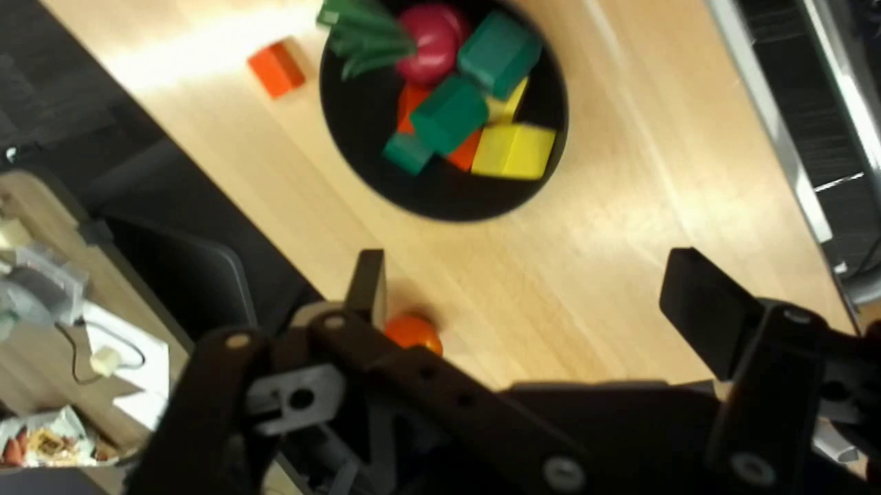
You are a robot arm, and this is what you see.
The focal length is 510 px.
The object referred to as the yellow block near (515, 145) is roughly 5.2 cm long.
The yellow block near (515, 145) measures 3.7 cm across.
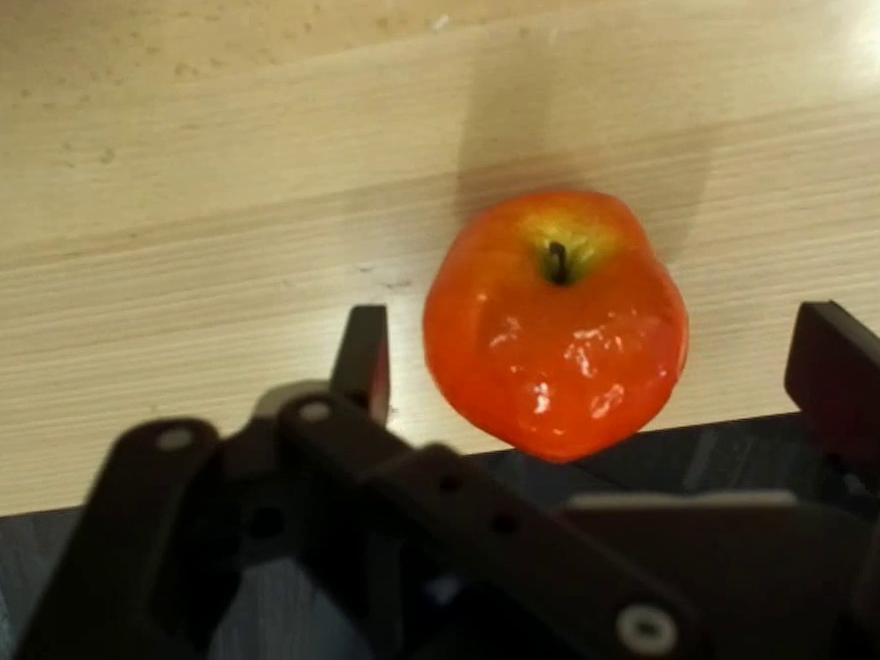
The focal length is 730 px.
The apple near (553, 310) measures 7.2 cm across.
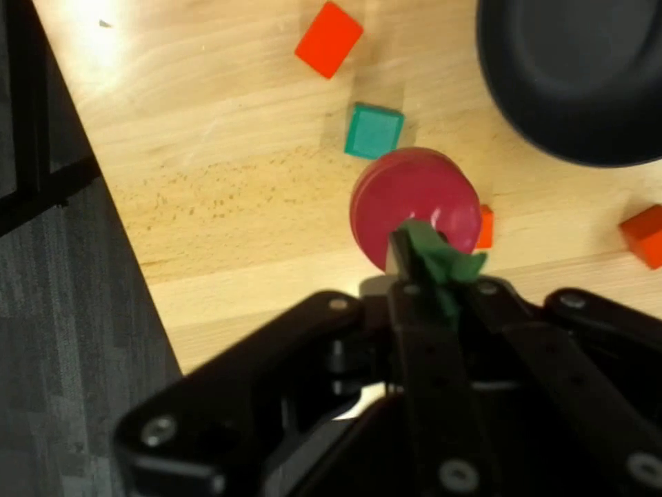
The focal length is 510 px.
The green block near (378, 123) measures 3.3 cm across.
